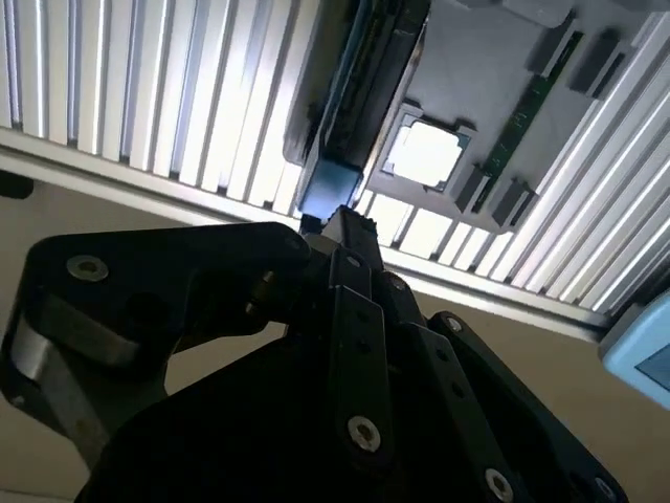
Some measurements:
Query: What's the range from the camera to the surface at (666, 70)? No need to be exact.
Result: Looking through the camera, the surface at (666, 70) is about 0.29 metres away.
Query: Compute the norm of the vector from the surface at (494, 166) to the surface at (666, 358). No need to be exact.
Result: Going straight from the surface at (494, 166) to the surface at (666, 358) covers 0.27 metres.
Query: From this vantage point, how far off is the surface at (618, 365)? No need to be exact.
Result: In camera coordinates, the surface at (618, 365) has a depth of 0.39 metres.
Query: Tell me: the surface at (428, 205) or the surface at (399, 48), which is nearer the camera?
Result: Between the surface at (428, 205) and the surface at (399, 48), the one more in the foreground is the surface at (399, 48).
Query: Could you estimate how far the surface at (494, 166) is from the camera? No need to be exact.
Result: In camera coordinates, the surface at (494, 166) has a depth of 0.31 metres.
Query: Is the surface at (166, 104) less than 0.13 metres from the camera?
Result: No.
